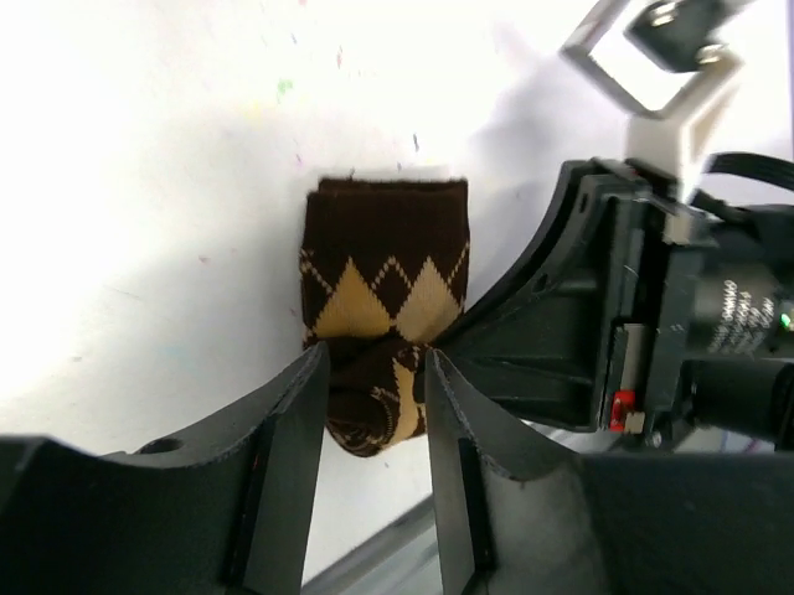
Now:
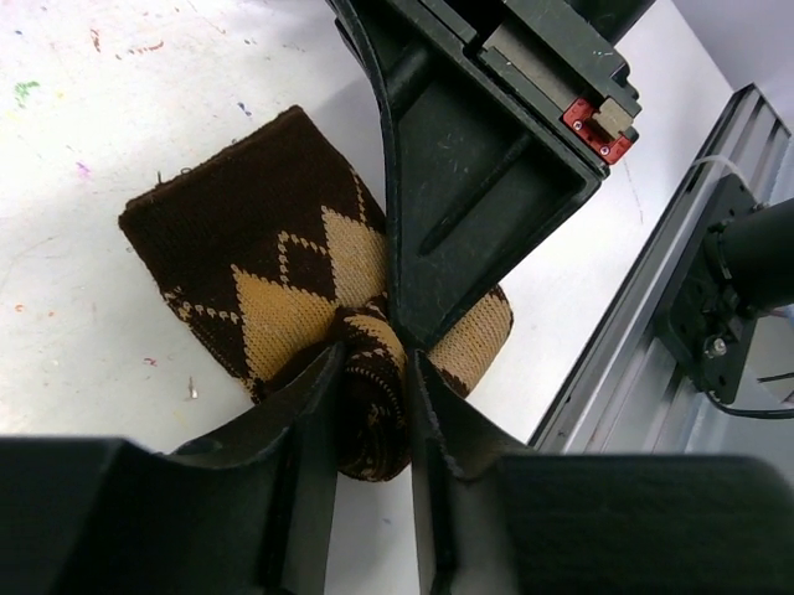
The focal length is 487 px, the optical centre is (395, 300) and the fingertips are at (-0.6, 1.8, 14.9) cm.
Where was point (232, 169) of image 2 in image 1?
[392, 201]
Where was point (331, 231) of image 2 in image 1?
[423, 276]
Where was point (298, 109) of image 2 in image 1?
[465, 184]
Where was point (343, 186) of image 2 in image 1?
[451, 253]
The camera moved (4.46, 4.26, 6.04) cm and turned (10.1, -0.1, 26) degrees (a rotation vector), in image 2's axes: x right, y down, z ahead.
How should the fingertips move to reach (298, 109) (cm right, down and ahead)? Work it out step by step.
In image 1: (465, 184)
Lens distortion: small
Corrected for the turn = (465, 184) rotated by (-10.1, 0.1, -26) degrees = (426, 251)
Disparity in y = 251 - 109 = 142 px
Pixels from centre = 251 - 300 = -49 px
Depth = (focal length * move down - pixels from centre * move ahead) / disparity = (487 * 4.26 - (-49) * 6.04) / 142 = (2074.62 - (-295.96)) / 142 = 2370.58 / 142 = 16.7 cm
Right of the camera = (x - centre x) * depth / focal length = (298 - 395) * 16.7 / 487 = -3.3 cm
Down from the camera = (y - centre y) * depth / focal length = (109 - 300) * 16.7 / 487 = -6.5 cm
Offset = (right, down, depth) - fingertips = (-3.3, -6.5, 16.7) - (-0.6, 1.8, 14.9) = (-2.7, -8.3, 1.8) cm
Between the fingers? no
